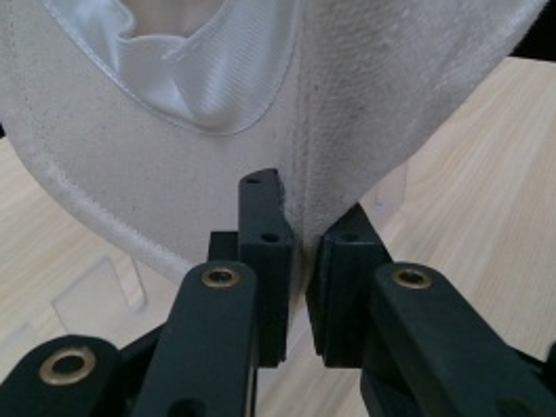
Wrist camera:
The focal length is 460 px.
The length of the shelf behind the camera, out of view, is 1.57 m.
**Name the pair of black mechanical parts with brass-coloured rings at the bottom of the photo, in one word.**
Gripper

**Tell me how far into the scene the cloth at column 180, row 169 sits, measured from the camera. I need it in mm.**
Approximately 152 mm

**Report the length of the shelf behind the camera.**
The shelf behind the camera is 1.57 m long.

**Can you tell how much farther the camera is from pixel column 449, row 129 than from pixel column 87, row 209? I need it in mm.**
Approximately 223 mm

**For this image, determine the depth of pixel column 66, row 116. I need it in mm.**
Approximately 138 mm

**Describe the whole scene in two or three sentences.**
A black two-fingered gripper is pinching a piece of off-white fabric with a stitched edge and a shiny satin-like lining. Behind it is a pale wood-grain surface with some clear, transparent pieces on it.

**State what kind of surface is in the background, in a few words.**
A light wood-grain surface

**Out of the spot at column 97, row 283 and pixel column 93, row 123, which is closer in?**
Pixel column 93, row 123

